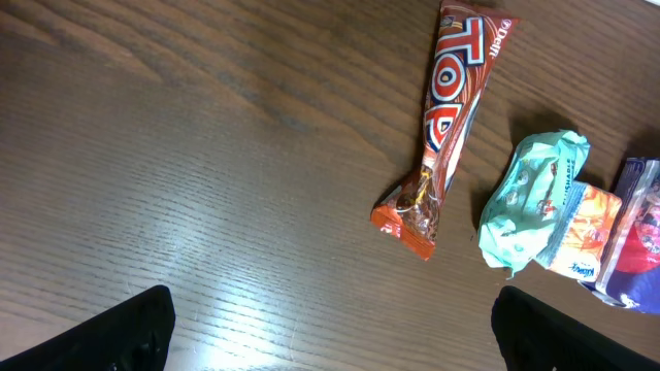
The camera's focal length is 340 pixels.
1. How long is the teal packet at column 526, row 205 from one end to the other? Use mm.
My estimate is 110 millimetres.
2. What depth does the camera see the teal packet at column 526, row 205 at? Use mm.
The depth is 242 millimetres.
